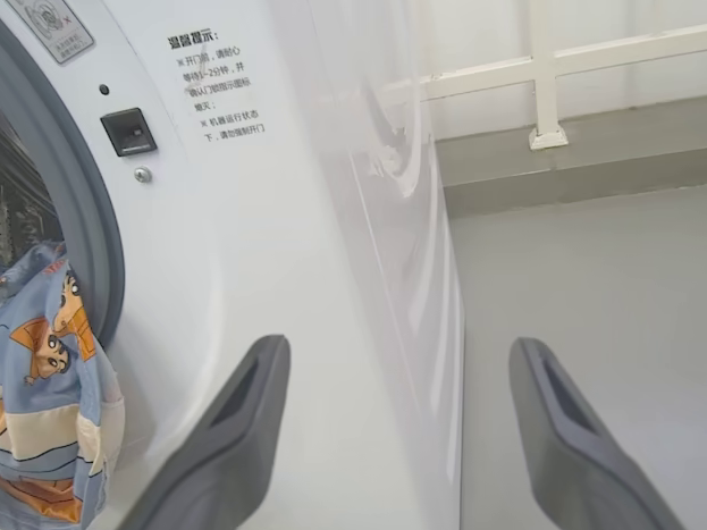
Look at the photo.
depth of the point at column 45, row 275 40.3 cm
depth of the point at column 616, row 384 65.6 cm
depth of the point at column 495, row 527 54.3 cm
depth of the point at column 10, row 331 36.5 cm
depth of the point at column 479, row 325 82.4 cm
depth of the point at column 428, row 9 108.5 cm
